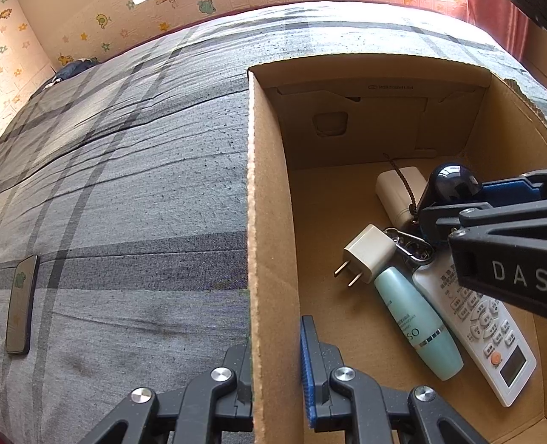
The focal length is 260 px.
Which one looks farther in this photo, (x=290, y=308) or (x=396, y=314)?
(x=396, y=314)

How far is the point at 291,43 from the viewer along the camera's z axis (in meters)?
0.451

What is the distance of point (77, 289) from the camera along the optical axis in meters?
0.226

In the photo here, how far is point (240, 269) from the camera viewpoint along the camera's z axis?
207mm

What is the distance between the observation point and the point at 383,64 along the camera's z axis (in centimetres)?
16.4

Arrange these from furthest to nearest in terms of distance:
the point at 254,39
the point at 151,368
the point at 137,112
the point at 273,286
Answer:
1. the point at 254,39
2. the point at 137,112
3. the point at 151,368
4. the point at 273,286

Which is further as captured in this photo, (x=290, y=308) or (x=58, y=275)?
(x=58, y=275)

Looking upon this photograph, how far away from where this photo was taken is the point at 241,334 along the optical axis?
177mm

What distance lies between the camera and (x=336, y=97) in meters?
0.192

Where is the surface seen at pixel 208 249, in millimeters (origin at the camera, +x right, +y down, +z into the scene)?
(-56, 23, 223)

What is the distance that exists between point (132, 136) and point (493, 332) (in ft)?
1.657

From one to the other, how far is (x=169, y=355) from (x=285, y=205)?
148 millimetres

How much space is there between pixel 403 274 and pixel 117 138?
1.511 ft

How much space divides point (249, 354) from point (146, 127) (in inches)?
16.21

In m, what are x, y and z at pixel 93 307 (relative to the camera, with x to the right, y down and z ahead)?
(-0.186, 0.080, 0.211)

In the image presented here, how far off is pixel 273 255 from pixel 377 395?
63 millimetres

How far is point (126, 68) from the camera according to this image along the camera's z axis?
58.4 centimetres

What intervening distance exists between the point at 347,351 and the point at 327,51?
1.595 feet

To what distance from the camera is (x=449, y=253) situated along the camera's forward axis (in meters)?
0.155

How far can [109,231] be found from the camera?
263mm

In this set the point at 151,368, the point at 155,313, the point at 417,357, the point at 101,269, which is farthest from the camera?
the point at 101,269

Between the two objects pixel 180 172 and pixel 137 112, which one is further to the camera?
pixel 137 112

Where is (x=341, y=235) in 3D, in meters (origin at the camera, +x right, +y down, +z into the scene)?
(0.054, 0.010, 0.206)
